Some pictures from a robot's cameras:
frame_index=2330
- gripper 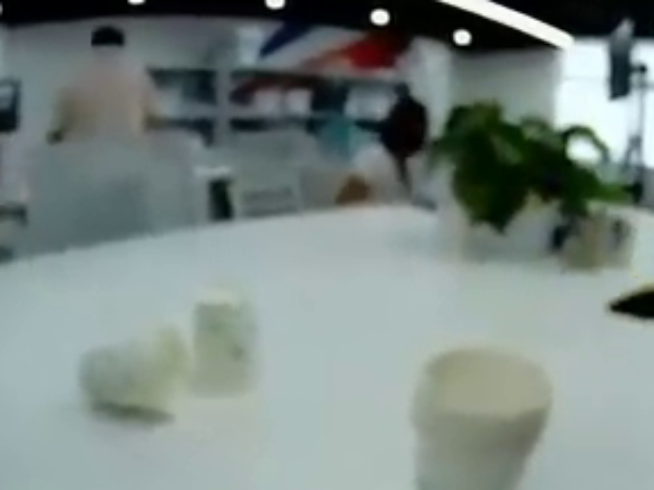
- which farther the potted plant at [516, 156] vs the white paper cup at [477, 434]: The potted plant
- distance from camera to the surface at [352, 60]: 601 centimetres
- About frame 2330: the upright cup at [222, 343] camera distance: 41 centimetres
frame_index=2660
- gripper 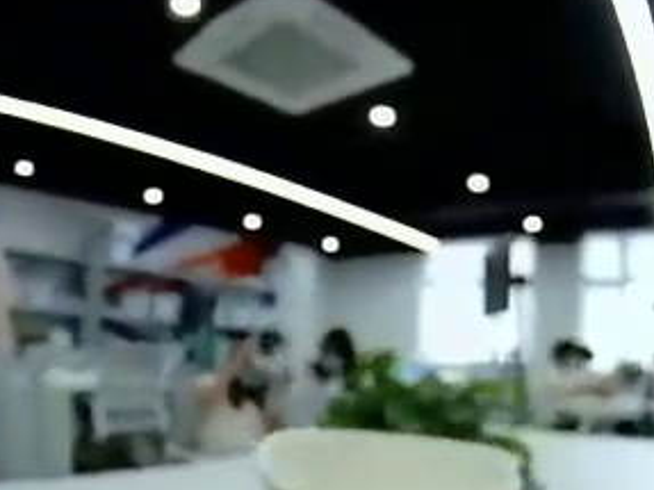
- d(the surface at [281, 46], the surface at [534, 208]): 364 centimetres
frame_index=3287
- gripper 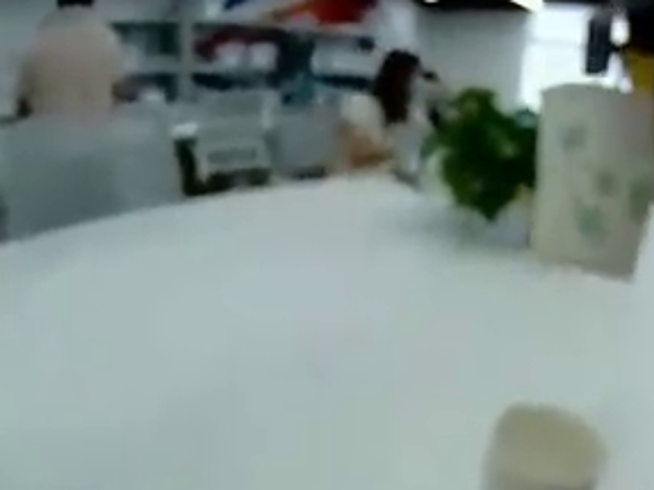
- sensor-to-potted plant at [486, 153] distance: 85 centimetres
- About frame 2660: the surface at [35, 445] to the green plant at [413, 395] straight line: 81 centimetres
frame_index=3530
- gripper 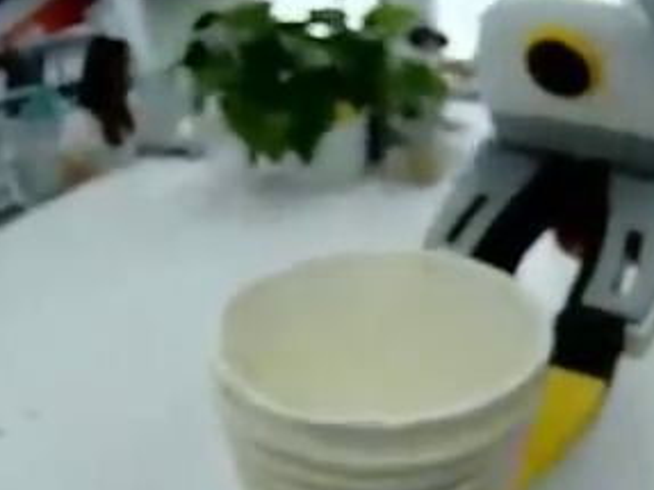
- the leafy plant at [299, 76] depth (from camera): 62 centimetres
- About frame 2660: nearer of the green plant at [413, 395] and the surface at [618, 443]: The green plant at [413, 395]
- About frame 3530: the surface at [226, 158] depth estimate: 101 centimetres
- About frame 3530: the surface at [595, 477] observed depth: 21 centimetres
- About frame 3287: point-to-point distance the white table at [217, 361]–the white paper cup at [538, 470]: 37 centimetres
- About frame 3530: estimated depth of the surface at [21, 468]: 25 centimetres
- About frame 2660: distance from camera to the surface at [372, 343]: 638 centimetres
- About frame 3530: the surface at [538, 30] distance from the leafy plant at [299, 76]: 51 centimetres
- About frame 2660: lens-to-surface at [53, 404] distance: 231 centimetres
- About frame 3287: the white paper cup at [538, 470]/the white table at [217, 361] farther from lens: The white table
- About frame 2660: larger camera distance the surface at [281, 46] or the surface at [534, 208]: The surface at [534, 208]
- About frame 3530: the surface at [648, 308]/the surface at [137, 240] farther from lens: The surface at [137, 240]
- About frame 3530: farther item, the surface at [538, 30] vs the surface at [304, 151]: The surface at [304, 151]
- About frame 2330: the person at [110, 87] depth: 219 centimetres
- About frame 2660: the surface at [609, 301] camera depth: 480 centimetres
